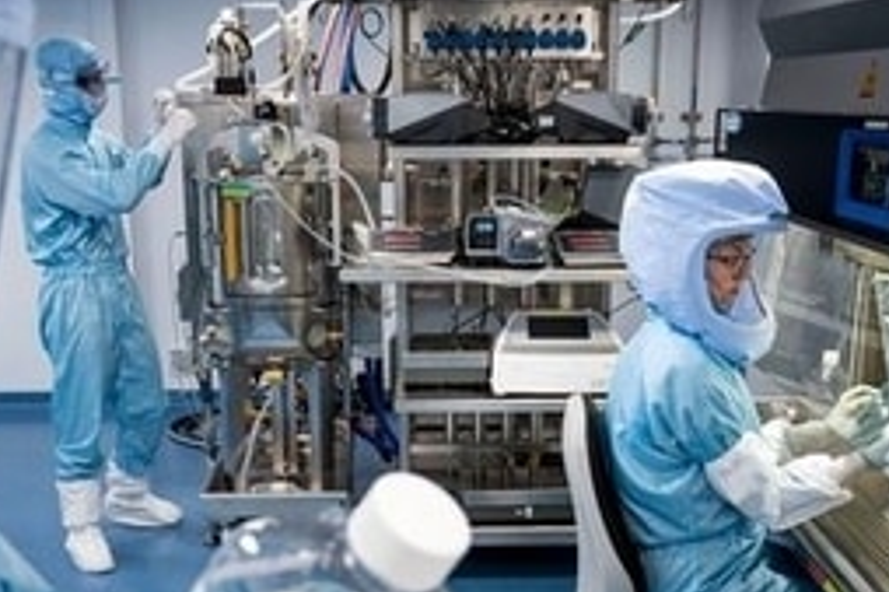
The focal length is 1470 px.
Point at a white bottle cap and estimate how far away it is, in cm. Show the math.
Position in the image: (407, 534)
Edges: (362, 499), (456, 565)
Span in the image = √((456 − 362)² + (565 − 499)²) = 115 px
Physical span ≈ 5.3 cm
Depth = focal length × physical span ÷ span in the image = 1470 × 5.3 ÷ 115 = 67.7 cm
